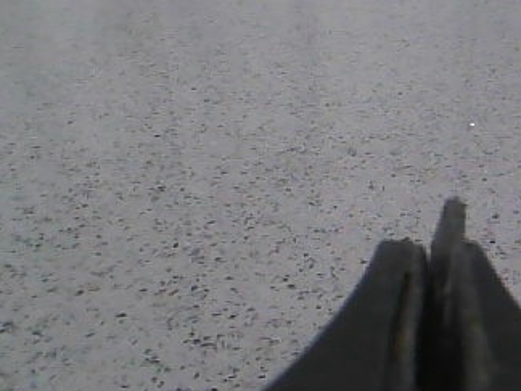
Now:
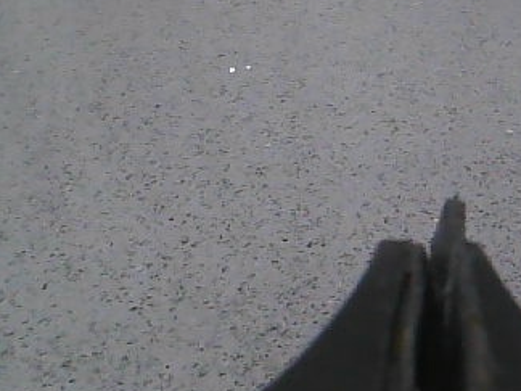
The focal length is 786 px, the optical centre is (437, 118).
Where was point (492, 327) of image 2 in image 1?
on the gripper
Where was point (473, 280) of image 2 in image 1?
on the gripper
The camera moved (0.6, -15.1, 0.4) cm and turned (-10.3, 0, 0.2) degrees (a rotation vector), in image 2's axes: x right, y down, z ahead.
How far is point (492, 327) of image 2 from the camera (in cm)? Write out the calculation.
Same point in image 1: it moves with the camera, so can't triangulate
Depth: about 9.2 cm
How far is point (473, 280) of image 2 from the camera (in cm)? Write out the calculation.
Same point in image 1: it moves with the camera, so can't triangulate
Depth: about 10.5 cm
